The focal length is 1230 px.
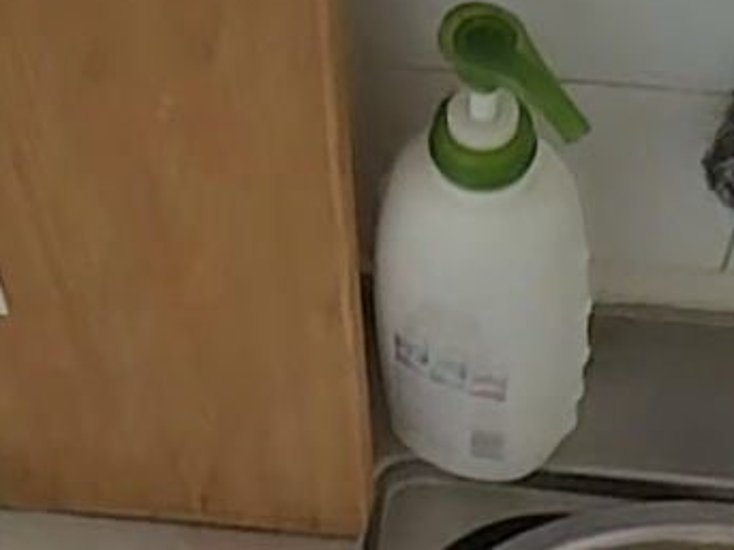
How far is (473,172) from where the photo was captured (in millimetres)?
428

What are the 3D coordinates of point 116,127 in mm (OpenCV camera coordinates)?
(-85, -51, 429)

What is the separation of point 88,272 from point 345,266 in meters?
0.101

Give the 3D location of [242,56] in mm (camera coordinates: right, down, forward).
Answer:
(-39, -69, 395)

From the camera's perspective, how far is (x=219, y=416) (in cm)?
55.8

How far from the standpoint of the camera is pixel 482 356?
50.4 centimetres

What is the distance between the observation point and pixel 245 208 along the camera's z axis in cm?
44.7

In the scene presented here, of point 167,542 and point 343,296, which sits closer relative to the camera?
point 343,296

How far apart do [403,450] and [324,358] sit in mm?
141

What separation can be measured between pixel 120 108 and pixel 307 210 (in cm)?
7.2

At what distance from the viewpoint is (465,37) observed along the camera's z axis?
1.271 feet

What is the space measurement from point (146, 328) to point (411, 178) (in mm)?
136

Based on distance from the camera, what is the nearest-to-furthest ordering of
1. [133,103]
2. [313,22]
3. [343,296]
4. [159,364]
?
[313,22] < [133,103] < [343,296] < [159,364]

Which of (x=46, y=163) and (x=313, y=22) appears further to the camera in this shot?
(x=46, y=163)

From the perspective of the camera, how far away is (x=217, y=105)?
0.412 metres

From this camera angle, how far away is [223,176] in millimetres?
437

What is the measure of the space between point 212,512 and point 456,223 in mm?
237

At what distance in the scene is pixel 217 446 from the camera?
22.61 inches

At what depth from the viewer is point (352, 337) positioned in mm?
498

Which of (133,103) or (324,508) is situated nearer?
(133,103)

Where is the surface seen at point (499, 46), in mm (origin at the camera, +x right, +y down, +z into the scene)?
(42, -72, 385)

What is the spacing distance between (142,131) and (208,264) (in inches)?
2.63

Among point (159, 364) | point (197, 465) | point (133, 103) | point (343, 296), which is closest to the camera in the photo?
point (133, 103)
